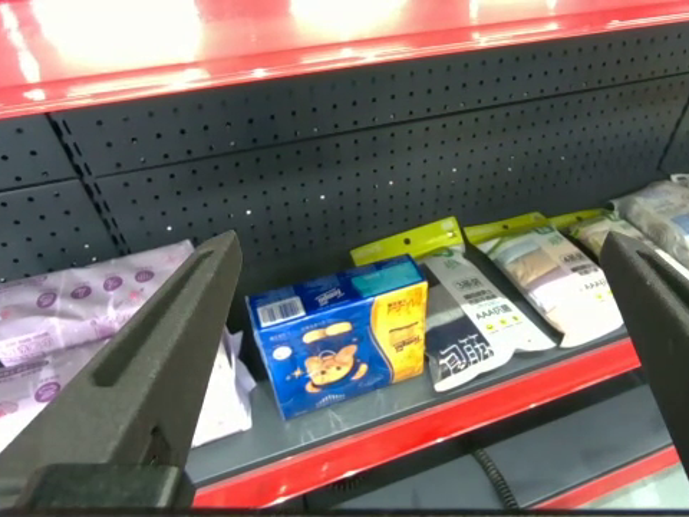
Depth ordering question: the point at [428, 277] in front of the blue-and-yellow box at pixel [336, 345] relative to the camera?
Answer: Nope
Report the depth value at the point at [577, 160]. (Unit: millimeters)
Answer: About 690mm.
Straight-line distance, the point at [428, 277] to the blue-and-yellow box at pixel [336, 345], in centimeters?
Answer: It comes to 19.0cm.
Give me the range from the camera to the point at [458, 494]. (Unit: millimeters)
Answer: The point at [458, 494] sits about 788mm away.
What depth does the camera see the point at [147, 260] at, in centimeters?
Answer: 55.6cm or so.
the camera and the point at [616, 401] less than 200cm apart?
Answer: Yep
